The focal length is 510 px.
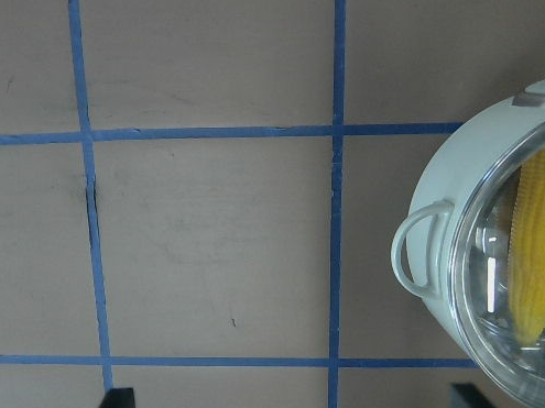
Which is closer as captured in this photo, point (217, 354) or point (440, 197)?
point (440, 197)

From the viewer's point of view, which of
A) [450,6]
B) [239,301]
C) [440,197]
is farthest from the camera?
[239,301]

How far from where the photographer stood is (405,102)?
476 millimetres

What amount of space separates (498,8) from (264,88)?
8.50 inches

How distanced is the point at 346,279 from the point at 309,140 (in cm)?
14.4

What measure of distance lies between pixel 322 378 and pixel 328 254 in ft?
0.447

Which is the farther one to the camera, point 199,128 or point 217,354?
point 217,354

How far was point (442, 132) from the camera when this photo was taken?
1.580 feet

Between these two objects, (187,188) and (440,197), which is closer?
(440,197)

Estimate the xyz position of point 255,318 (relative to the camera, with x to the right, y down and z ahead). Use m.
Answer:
(-0.017, 0.118, 0.521)

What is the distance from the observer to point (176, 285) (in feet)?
1.693

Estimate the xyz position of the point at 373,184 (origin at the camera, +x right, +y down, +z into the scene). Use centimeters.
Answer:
(9.6, -1.9, 49.2)

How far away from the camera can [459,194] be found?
376 mm

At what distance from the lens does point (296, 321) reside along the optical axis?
52.1cm

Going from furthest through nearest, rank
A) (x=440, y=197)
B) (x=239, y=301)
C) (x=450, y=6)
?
(x=239, y=301), (x=450, y=6), (x=440, y=197)

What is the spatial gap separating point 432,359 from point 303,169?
0.776 ft

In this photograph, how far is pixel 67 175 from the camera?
0.495 metres

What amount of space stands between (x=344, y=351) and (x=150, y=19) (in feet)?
1.236

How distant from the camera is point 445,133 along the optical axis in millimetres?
482

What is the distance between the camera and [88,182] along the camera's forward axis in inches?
19.53

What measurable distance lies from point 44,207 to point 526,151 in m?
0.429

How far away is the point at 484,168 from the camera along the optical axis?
1.179 feet

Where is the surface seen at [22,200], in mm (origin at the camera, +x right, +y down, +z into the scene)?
(-251, -3, 501)
